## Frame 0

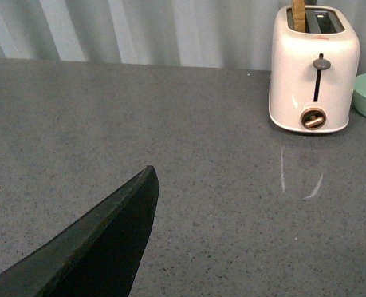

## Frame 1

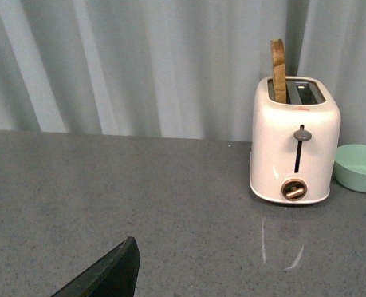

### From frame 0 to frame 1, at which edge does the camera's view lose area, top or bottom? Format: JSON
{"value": "bottom"}

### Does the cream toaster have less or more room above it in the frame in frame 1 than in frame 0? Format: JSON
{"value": "more"}

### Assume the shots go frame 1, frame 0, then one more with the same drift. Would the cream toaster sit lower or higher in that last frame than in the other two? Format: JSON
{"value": "higher"}

